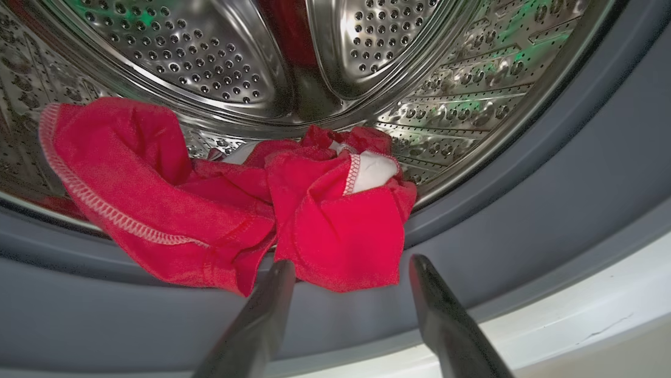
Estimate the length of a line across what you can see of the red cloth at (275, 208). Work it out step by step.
Physical size: about 16.5 cm
Edge pixels: (63, 183), (402, 223)
Apparent size = sqrt((402 - 63)^2 + (223 - 183)^2) = 341 px
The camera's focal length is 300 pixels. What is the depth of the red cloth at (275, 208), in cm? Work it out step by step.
Distance = focal length * physical size / apparent size = 300 * 16.5 / 341 = 14.5 cm
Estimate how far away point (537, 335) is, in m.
0.18
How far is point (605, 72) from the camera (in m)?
0.12
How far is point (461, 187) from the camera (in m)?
0.18
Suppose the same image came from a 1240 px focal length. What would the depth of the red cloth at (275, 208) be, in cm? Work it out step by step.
Distance = focal length * physical size / apparent size = 1240 * 16.5 / 341 = 60.0 cm
